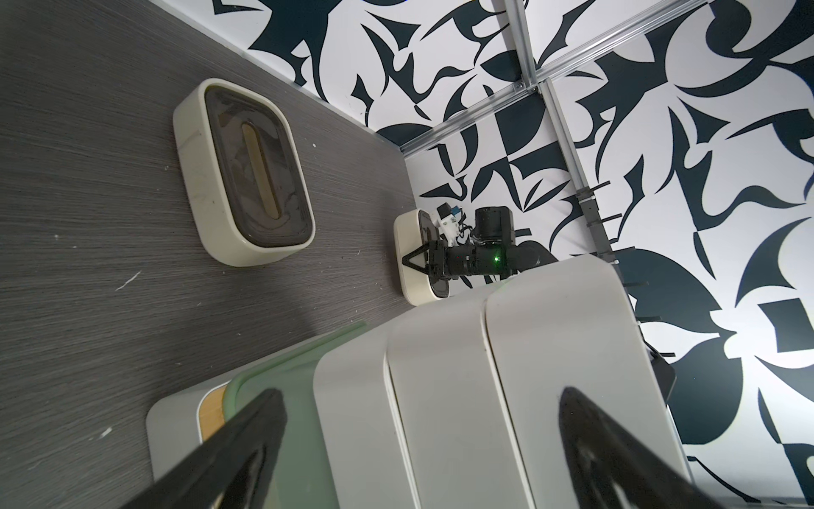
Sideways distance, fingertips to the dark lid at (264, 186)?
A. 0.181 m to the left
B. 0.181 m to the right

A

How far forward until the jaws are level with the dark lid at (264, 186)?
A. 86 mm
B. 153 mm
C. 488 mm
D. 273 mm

D

